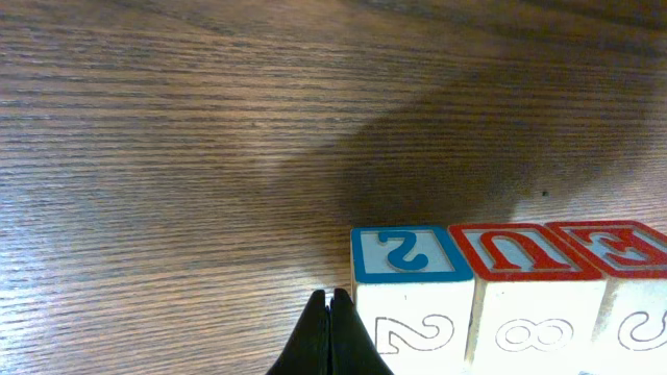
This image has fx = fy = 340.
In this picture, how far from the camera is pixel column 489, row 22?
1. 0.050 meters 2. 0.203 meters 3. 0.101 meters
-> 3
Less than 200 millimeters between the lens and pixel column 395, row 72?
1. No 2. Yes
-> 2
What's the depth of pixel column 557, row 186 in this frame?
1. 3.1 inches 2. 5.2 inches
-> 2
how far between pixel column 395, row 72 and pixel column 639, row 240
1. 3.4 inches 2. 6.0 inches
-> 1
